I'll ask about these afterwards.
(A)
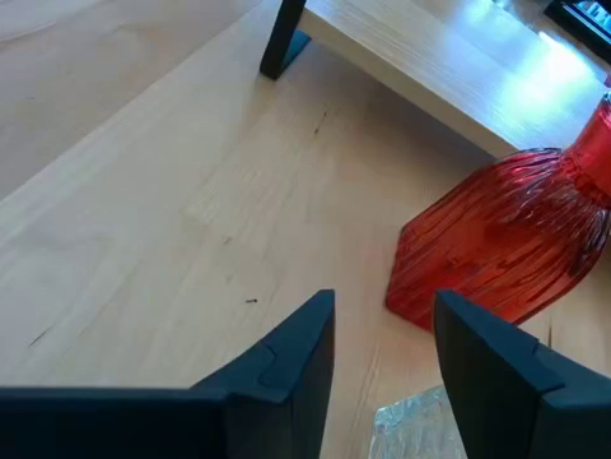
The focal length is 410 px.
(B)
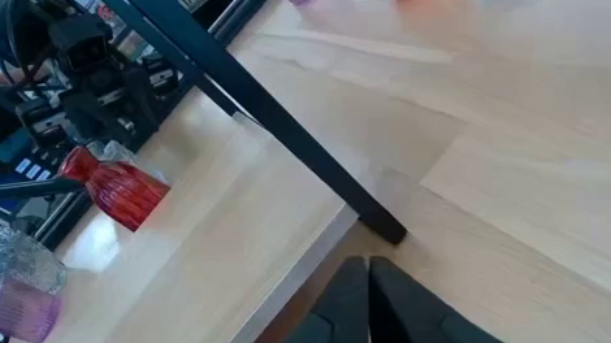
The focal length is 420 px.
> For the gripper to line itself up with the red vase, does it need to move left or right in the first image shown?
right
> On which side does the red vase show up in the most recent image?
left
